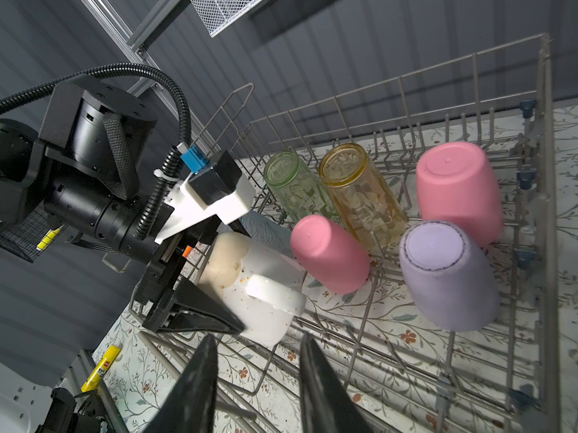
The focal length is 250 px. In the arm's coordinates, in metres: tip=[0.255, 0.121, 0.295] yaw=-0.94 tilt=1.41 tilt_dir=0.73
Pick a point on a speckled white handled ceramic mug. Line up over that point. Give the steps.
Speckled white handled ceramic mug: at (262, 295)
Going straight down, the gripper lands: below the picture
Offset right in the picture ~ -0.040 m
Offset up in the picture ~ 0.076 m
Picture right, in the arm's axes = (cos(yaw), sin(yaw)) = (cos(-0.94), sin(-0.94)) = (0.590, -0.808)
Picture up, in the arm's axes = (-sin(yaw), cos(yaw)) = (0.808, 0.590)
Move = offset right * picture right + offset up * picture up = -0.040 * (0.590, -0.808) + 0.076 * (0.808, 0.590) = (0.038, 0.077) m
Goal = tip + move = (0.255, 0.121) + (0.038, 0.077) = (0.293, 0.198) m
Distance to move = sqrt(0.038**2 + 0.077**2) = 0.086 m
Lined up to begin with (within 0.02 m)? 0.086 >= 0.02, so no
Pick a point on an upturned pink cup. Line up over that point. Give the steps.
Upturned pink cup: at (329, 252)
Going straight down, the gripper lands: below the picture
Offset right in the picture ~ 0.008 m
Offset up in the picture ~ 0.157 m
Picture right, in the arm's axes = (cos(yaw), sin(yaw)) = (cos(-0.94), sin(-0.94)) = (0.590, -0.808)
Picture up, in the arm's axes = (-sin(yaw), cos(yaw)) = (0.808, 0.590)
Move = offset right * picture right + offset up * picture up = 0.008 * (0.590, -0.808) + 0.157 * (0.808, 0.590) = (0.132, 0.086) m
Goal = tip + move = (0.255, 0.121) + (0.132, 0.086) = (0.387, 0.207) m
Distance to move = sqrt(0.132**2 + 0.086**2) = 0.158 m
Lined up to begin with (within 0.02 m)? 0.158 >= 0.02, so no
